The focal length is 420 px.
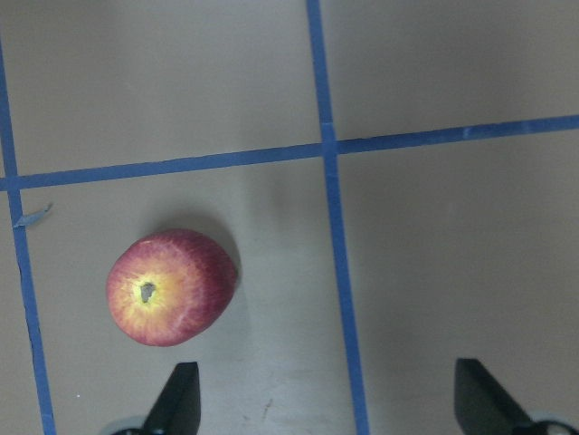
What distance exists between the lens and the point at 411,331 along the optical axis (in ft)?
0.93

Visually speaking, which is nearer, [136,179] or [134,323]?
[134,323]

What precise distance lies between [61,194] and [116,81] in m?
0.09

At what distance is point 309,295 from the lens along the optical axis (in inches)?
11.26

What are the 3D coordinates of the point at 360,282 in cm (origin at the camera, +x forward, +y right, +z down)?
(27.9, 4.5, 4.4)

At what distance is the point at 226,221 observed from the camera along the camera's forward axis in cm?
28.5

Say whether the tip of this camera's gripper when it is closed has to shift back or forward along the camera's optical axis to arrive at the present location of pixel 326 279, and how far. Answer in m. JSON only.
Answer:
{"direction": "forward", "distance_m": 0.125}

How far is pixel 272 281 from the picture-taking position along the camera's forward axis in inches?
11.27

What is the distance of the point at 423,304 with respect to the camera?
0.28m

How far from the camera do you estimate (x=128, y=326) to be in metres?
0.25

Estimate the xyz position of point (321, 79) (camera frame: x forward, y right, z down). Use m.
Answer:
(0.277, 0.019, -0.091)

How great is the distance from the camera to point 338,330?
28.7 cm

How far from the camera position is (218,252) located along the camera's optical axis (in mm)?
277

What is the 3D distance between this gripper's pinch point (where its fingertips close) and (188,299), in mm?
119

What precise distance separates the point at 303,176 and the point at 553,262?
176 mm

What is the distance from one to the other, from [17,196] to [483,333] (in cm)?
33.6

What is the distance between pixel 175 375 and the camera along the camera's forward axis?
0.13 meters

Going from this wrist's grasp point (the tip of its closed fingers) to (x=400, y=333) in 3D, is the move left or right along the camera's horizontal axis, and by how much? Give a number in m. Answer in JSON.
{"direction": "right", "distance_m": 0.060}

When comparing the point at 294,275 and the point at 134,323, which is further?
the point at 294,275

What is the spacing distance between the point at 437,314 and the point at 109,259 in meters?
0.23

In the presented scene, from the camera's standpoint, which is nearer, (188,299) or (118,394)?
(188,299)

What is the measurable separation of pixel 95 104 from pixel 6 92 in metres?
0.07

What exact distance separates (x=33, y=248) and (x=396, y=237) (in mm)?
252

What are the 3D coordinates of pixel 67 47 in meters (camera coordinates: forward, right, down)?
(0.279, -0.151, -0.113)

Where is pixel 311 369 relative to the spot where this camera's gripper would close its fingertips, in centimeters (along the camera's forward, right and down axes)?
(12.6, 0.1, 4.6)
